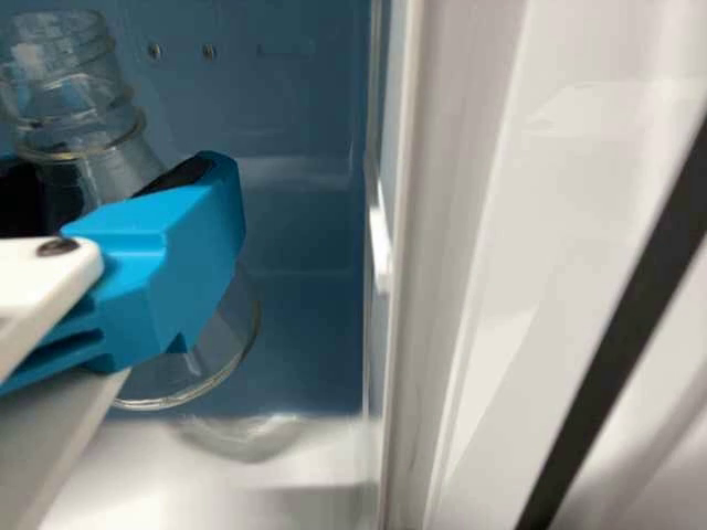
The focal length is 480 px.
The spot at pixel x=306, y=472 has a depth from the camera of 25 cm.
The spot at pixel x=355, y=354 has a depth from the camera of 30 cm.
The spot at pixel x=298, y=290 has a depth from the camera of 35 cm.
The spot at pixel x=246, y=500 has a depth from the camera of 24 cm.
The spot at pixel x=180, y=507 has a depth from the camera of 23 cm.
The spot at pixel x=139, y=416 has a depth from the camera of 27 cm.
